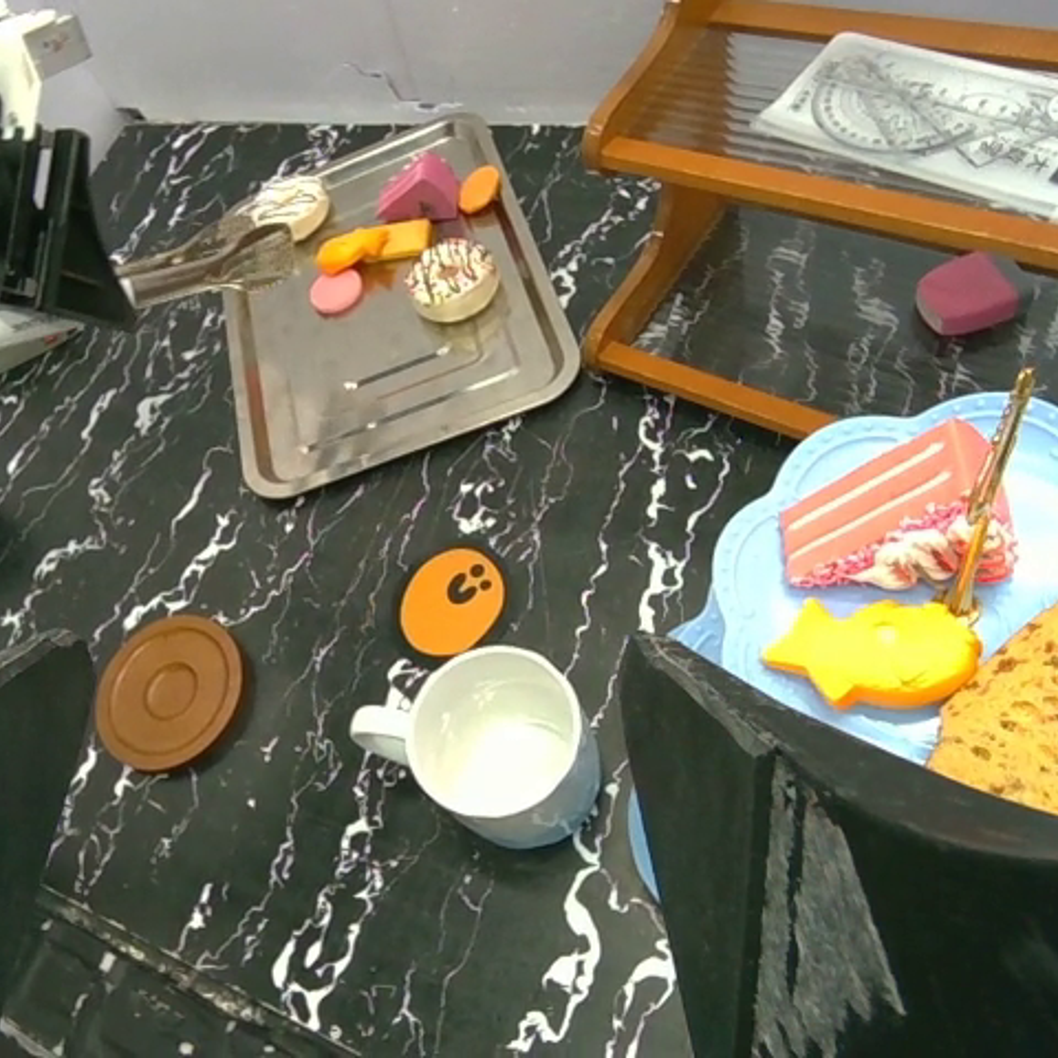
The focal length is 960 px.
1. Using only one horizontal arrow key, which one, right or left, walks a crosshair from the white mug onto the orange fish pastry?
right
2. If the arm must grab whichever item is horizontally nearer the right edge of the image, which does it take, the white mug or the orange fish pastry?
the orange fish pastry
